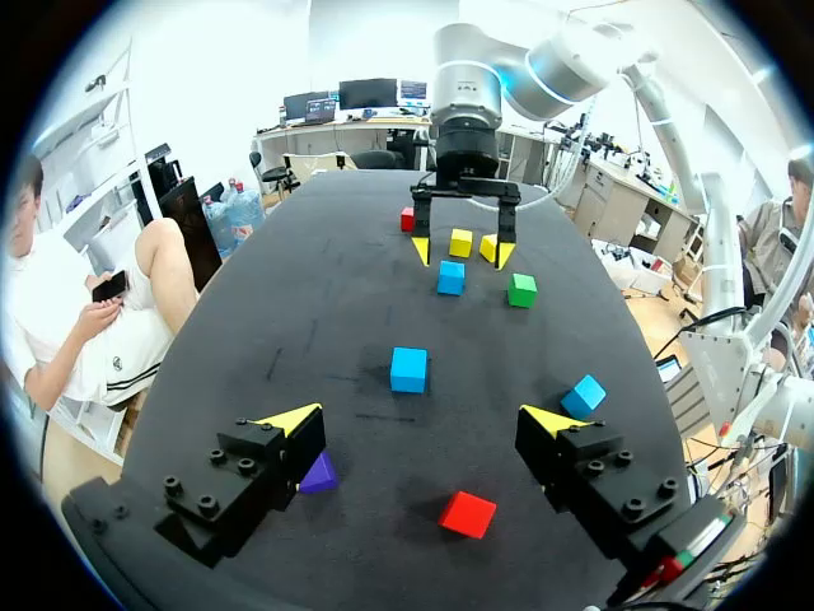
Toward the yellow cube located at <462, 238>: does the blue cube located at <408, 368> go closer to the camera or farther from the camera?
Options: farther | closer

farther

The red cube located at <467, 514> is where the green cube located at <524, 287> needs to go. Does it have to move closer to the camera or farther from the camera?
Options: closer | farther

closer

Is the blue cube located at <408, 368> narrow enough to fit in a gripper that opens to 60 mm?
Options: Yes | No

Yes

